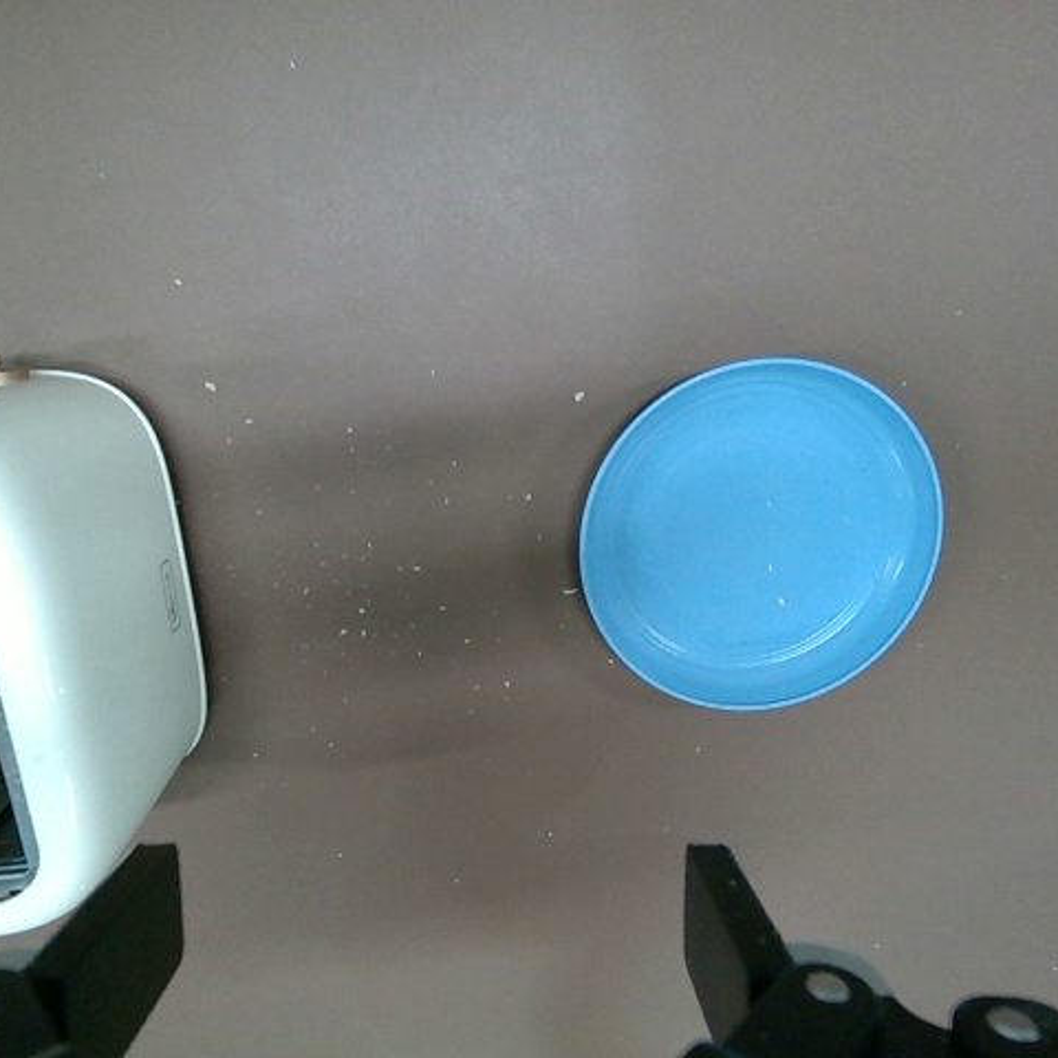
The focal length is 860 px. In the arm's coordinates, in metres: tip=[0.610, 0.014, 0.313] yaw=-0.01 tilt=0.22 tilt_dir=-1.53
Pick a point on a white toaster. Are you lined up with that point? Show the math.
White toaster: at (20, 662)
Where the gripper would land: (463, 474)
Error right in the image: about -0.168 m
Error up in the image: about -0.032 m
Image right, in the arm's axes = (cos(yaw), sin(yaw)) = (cos(-0.01), sin(-0.01)) = (1.000, -0.010)
Image up, in the arm's axes = (-sin(yaw), cos(yaw)) = (0.010, 1.000)
Move = error right * image right + error up * image up = -0.168 * (1.000, -0.010) + (-0.032) * (0.010, 1.000) = (-0.168, -0.030) m
New position = tip + move = (0.610, 0.014) + (-0.168, -0.030) = (0.442, -0.016) m
Length of the move = sqrt((-0.168)^2 + (-0.030)^2) = 0.171 m
Lined up (within 0.02 m)? 0.171 >= 0.02, so no
